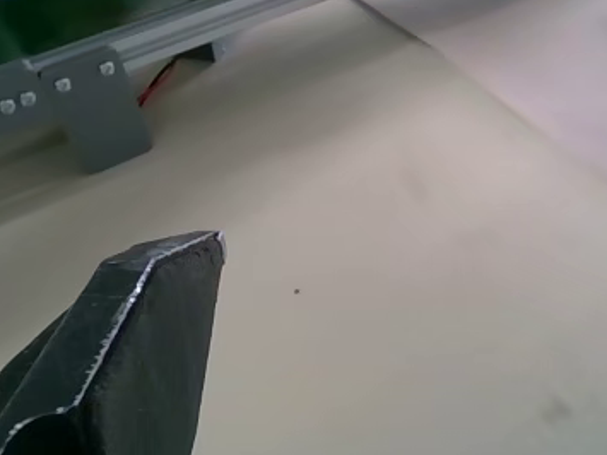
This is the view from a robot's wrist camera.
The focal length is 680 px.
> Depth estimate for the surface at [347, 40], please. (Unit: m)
About 0.467 m
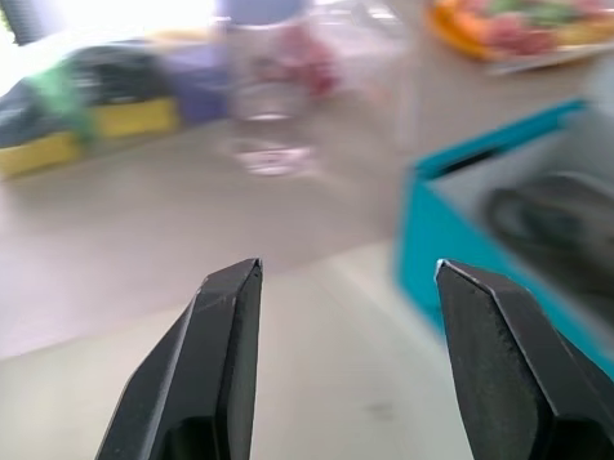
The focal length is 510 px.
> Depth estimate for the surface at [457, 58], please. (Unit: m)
About 0.504 m
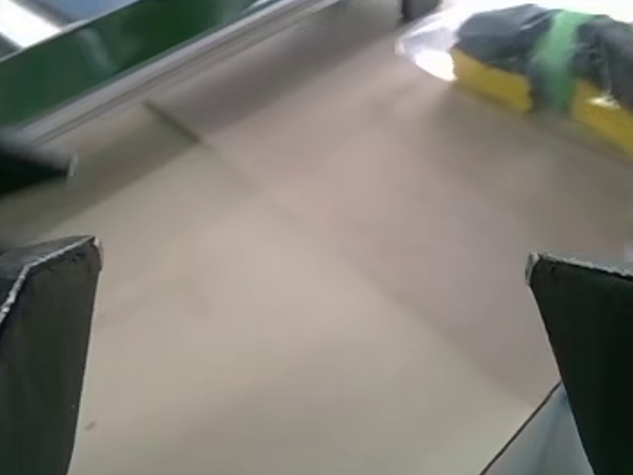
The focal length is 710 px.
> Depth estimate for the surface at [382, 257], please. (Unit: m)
About 0.415 m
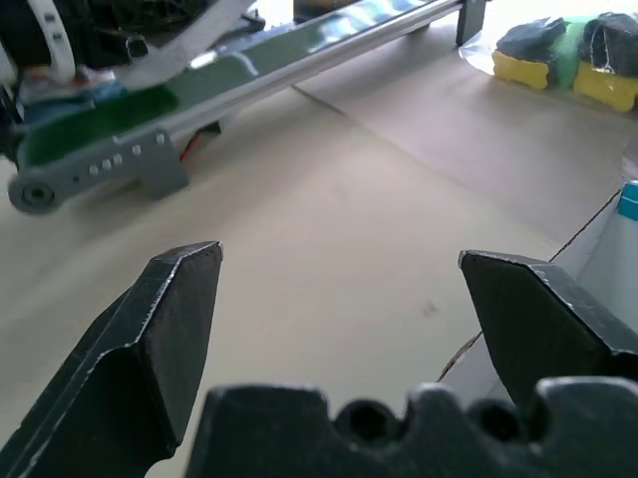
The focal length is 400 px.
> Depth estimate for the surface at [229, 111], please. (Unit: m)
About 0.384 m
